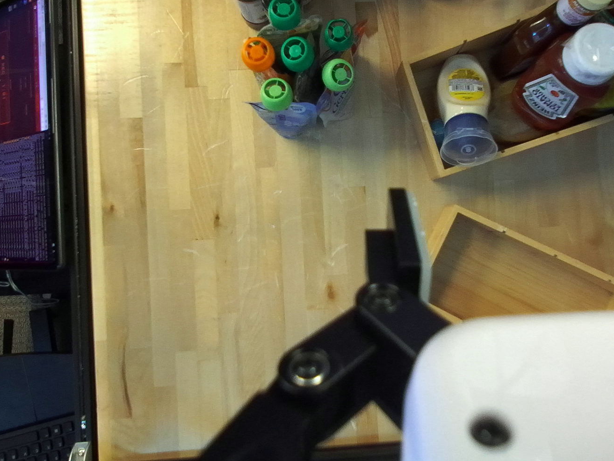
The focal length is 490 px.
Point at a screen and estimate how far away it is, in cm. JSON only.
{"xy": [16, 133], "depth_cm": 64.6}
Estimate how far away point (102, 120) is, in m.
0.629
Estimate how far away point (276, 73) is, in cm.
49.7
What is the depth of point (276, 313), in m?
0.631
